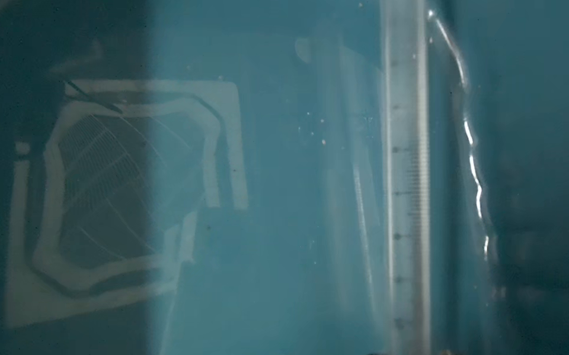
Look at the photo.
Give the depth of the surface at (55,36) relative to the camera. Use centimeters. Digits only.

12.4

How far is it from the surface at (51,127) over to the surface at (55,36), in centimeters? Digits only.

2.2

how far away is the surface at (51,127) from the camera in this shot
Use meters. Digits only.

0.122

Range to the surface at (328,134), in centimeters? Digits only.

12.9

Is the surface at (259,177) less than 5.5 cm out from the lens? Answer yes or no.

No

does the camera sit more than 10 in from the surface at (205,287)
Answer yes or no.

No

